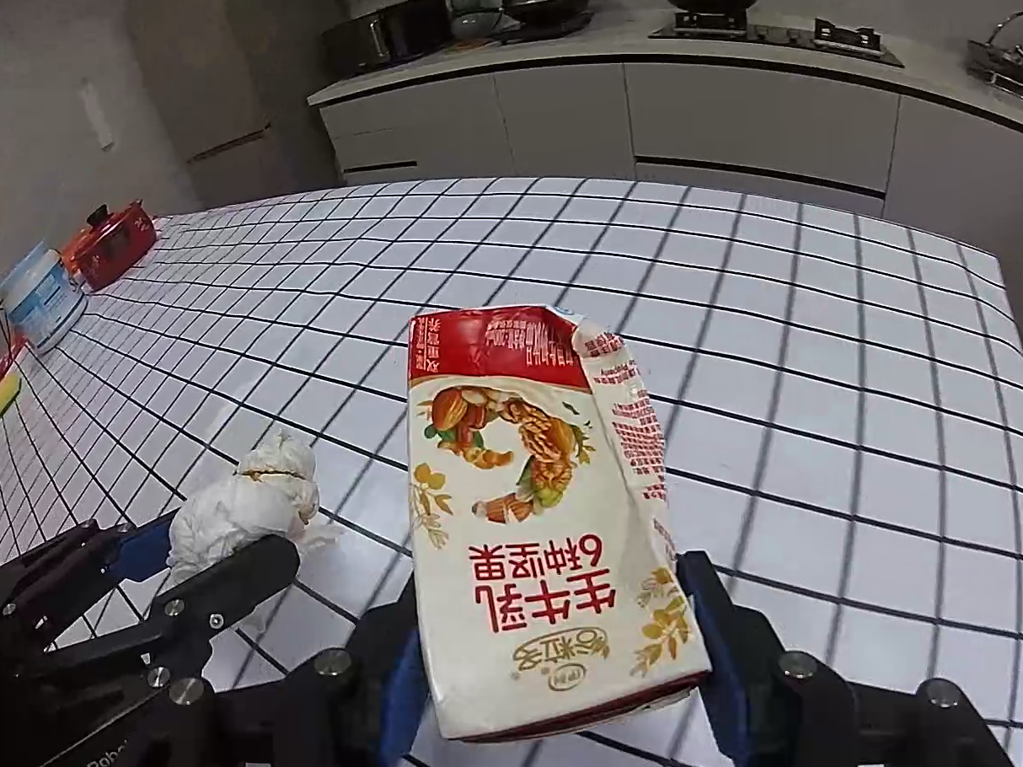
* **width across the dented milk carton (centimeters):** 5.2
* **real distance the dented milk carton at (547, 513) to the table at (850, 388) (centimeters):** 20.4
